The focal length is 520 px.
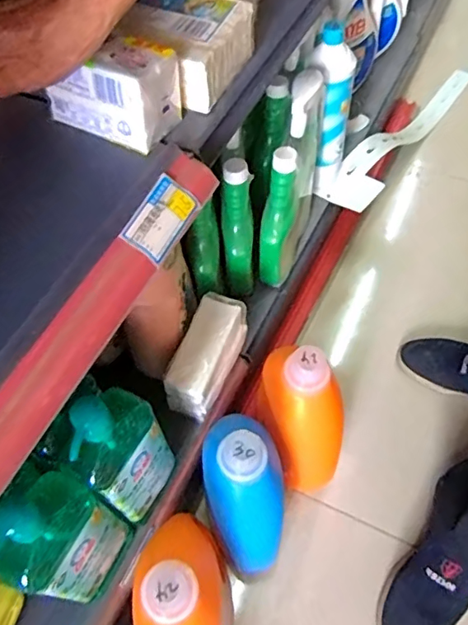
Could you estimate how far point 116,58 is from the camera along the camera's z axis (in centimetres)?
42.8

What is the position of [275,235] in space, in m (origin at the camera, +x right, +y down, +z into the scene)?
(0.059, -0.109, 0.739)

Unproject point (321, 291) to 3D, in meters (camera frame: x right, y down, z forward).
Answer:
(0.176, -0.042, 1.043)

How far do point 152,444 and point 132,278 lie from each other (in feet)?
0.692

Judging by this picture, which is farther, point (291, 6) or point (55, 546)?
point (291, 6)

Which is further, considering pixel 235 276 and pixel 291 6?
pixel 235 276

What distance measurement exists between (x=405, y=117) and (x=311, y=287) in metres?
0.595

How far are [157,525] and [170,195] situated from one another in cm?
42.0

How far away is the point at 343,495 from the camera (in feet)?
2.735

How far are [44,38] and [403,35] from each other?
1.023m

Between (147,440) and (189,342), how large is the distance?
0.161 metres

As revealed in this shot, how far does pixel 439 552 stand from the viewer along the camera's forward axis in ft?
2.301

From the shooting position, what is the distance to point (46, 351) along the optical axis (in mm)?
363

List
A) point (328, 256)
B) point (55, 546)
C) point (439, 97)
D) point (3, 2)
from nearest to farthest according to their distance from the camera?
point (3, 2), point (55, 546), point (328, 256), point (439, 97)

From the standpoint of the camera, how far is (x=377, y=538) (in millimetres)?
792

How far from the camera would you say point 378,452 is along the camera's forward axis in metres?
0.872

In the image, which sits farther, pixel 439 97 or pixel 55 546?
pixel 439 97

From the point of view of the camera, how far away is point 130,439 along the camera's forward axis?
511mm

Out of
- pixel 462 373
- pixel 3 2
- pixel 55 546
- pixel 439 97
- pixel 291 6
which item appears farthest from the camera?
pixel 439 97

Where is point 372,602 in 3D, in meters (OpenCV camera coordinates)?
(0.202, 0.422, 0.757)

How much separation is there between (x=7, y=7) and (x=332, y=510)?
763 mm

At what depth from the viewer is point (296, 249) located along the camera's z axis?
870mm

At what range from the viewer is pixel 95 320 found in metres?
0.387
